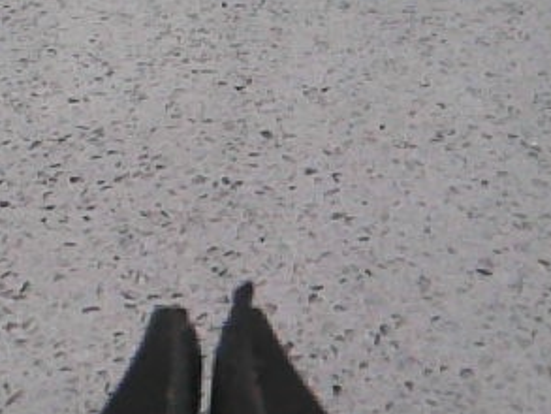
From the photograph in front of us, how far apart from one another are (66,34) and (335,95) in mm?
84

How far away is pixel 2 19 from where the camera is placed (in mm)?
276

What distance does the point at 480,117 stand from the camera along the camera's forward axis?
0.790ft

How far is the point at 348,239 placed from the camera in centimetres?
20.4

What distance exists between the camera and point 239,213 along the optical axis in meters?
0.21

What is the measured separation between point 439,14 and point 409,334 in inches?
5.13

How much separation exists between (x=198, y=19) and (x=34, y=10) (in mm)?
52

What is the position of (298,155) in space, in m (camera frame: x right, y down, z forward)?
(0.006, -0.013, 0.227)

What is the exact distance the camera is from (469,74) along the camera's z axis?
25.6cm

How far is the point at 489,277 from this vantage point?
197 millimetres

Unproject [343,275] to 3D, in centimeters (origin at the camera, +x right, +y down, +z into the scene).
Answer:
(1.4, 1.4, 19.6)

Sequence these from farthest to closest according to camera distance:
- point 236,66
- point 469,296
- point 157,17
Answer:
1. point 157,17
2. point 236,66
3. point 469,296

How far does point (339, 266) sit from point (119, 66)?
9.6cm

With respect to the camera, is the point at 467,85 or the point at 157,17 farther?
the point at 157,17

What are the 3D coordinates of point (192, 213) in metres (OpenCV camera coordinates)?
(-0.019, 0.002, 0.209)

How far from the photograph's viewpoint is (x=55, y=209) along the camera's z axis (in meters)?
0.21

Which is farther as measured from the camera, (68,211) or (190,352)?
(68,211)

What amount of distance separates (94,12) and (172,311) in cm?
18.9

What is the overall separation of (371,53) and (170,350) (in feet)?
0.59

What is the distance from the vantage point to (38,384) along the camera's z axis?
0.566 feet

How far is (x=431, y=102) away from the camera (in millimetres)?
246

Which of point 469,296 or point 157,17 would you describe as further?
point 157,17

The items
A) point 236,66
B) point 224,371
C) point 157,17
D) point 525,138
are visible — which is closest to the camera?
point 224,371
